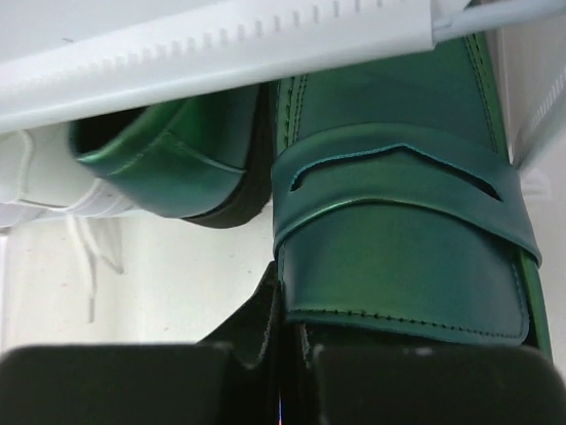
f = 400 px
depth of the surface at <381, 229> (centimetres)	9.5
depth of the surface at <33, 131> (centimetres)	20.6
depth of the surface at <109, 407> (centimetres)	3.1
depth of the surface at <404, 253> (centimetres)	9.2
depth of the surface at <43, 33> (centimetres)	10.4
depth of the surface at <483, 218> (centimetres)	9.8
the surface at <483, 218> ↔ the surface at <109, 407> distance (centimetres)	9.3
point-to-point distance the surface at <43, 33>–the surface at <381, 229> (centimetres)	9.9
